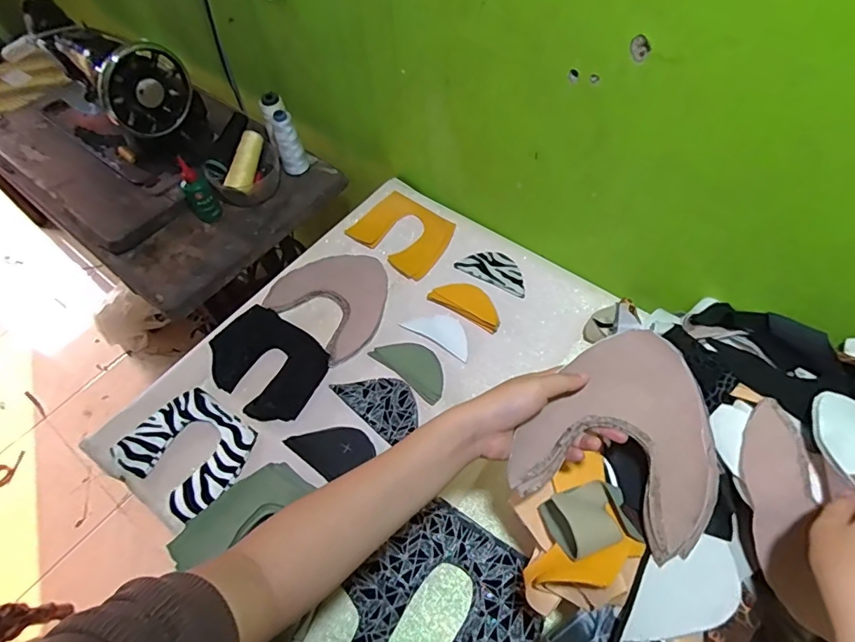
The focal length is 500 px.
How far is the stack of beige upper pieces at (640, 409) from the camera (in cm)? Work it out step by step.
Opposite edges: (515, 429), (708, 525)
Actual size ≈ 18.4 cm
Size in the image = √((708 − 515)² + (525 − 429)²) = 216 px
Depth = focal length × actual size ÷ size in the image = 500 × 18.4 ÷ 216 = 42.6 cm
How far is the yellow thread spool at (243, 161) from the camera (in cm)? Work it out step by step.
Opposite edges: (258, 132), (236, 190)
Actual size ≈ 10.6 cm
Size in the image = √((258 − 236)² + (190 − 132)²) = 62 px
Depth = focal length × actual size ÷ size in the image = 500 × 10.6 ÷ 62 = 85.5 cm
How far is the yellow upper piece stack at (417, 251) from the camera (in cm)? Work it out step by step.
Opposite edges: (370, 209), (439, 258)
Actual size ≈ 13.6 cm
Size in the image = √((439 − 370)² + (258 − 209)²) = 85 px
Depth = focal length × actual size ÷ size in the image = 500 × 13.6 ÷ 85 = 80.0 cm
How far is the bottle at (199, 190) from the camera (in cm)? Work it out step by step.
Opposite edges: (178, 156), (211, 223)
Actual size ≈ 12.4 cm
Size in the image = √((211 − 178)² + (223 − 156)²) = 75 px
Depth = focal length × actual size ÷ size in the image = 500 × 12.4 ÷ 75 = 82.7 cm
